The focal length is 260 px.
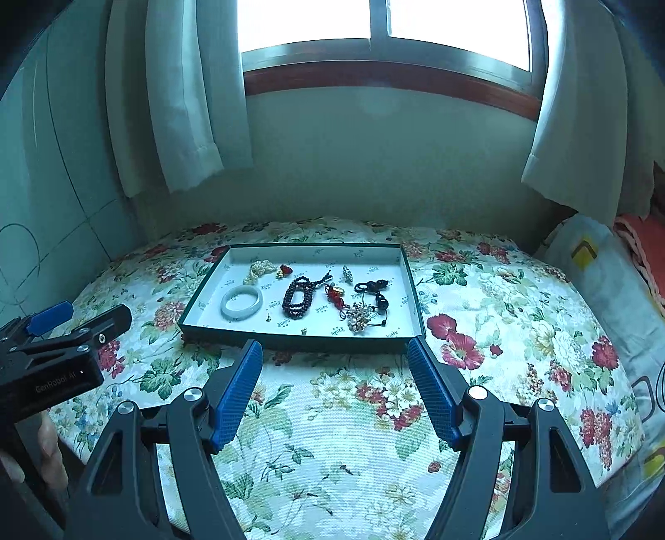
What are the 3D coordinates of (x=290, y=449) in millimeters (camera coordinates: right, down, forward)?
(-46, 174, 214)

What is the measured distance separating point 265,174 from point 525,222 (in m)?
0.785

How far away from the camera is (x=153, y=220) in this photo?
0.714 m

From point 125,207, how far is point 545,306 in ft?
3.872

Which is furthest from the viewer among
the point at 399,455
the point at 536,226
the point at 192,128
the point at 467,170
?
the point at 536,226

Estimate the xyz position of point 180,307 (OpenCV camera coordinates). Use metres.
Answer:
(-0.268, 0.051, 0.379)

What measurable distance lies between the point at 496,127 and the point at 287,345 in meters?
0.705

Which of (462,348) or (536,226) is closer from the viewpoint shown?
(462,348)

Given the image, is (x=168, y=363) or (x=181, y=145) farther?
(x=181, y=145)

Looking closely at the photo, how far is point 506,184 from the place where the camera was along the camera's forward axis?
56.9 centimetres

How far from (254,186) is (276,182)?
65 millimetres

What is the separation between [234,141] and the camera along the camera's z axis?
1.652 ft

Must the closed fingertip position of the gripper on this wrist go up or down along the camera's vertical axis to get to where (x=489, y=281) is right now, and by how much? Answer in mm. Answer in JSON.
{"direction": "up", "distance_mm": 30}

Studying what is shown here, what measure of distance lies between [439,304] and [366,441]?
0.774 ft

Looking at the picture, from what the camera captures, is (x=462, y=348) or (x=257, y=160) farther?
(x=257, y=160)

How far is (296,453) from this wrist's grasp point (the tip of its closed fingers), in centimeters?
16.7

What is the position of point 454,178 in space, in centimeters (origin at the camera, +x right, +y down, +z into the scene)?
(31.4, -26.2, 58.5)

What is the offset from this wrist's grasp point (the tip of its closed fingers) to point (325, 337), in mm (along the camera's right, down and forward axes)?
(-13, 32, 158)

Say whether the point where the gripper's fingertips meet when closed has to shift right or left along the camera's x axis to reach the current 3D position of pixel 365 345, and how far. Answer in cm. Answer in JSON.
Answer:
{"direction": "right", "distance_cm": 3.4}

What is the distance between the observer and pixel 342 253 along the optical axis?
0.462 meters

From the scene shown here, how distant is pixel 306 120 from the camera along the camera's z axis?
21.16 inches

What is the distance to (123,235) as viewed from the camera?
641mm

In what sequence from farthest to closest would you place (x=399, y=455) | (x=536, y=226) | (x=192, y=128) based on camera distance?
(x=536, y=226) → (x=192, y=128) → (x=399, y=455)

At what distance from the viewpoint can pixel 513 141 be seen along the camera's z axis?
49.5 centimetres

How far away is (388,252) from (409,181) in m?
0.269

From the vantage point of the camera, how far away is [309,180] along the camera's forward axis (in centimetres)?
62.5

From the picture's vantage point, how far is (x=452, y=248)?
536mm
